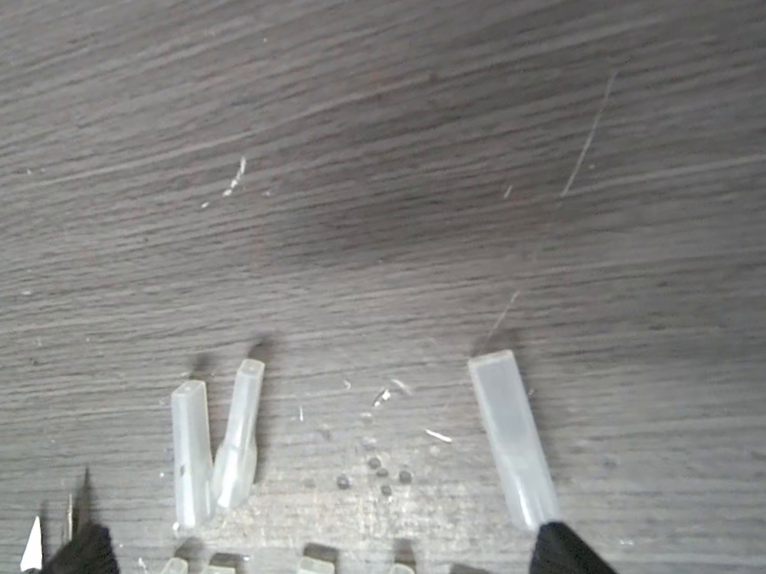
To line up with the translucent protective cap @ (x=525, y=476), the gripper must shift right.
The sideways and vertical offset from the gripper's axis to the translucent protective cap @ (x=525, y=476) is 5.0cm right and 2.1cm down.
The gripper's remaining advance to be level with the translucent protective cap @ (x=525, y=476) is 3.4cm.
